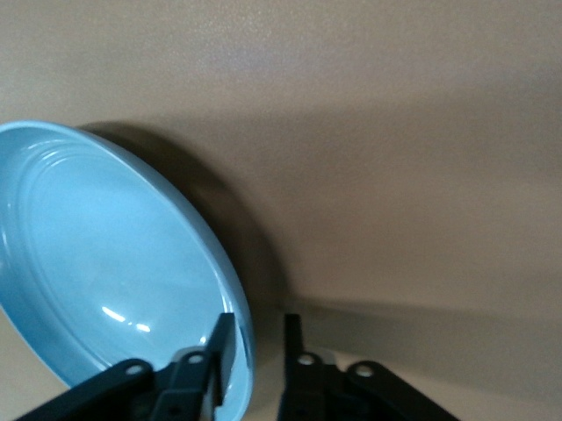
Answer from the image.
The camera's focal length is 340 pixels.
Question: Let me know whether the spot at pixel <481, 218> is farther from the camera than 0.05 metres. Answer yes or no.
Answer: Yes.

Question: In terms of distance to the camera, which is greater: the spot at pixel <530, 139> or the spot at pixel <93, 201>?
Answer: The spot at pixel <93, 201>.

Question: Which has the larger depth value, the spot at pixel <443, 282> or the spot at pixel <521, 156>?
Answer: The spot at pixel <443, 282>.

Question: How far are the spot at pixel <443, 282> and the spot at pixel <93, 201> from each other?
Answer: 0.174 metres.

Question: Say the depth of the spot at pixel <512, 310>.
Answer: 0.124 metres.

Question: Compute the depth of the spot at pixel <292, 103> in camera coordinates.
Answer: 0.127 metres.

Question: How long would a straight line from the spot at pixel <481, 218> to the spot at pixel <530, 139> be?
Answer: 0.029 metres.

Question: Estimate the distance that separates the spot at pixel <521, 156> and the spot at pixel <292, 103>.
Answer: 0.077 metres.

